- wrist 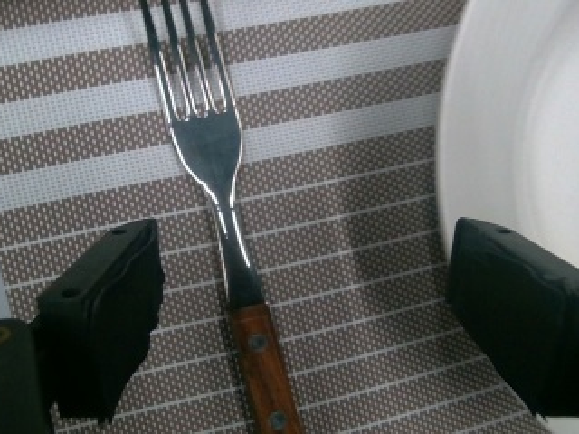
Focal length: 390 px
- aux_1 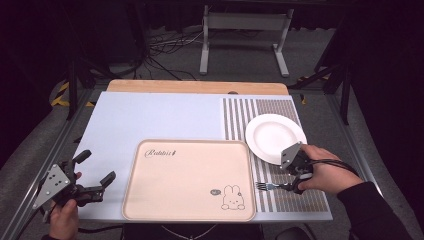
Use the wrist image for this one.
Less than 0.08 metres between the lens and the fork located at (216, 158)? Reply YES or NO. NO
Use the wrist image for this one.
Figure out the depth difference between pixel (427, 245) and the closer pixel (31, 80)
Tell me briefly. Depth difference is 0.024 metres.
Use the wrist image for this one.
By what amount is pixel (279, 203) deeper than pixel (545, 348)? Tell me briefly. 0.068 metres, approximately.
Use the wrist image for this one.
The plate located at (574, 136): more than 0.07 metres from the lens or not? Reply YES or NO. YES
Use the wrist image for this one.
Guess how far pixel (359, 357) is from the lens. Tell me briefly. Estimated at 0.144 metres.
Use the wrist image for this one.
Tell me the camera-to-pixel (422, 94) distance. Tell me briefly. It's about 0.144 metres away.
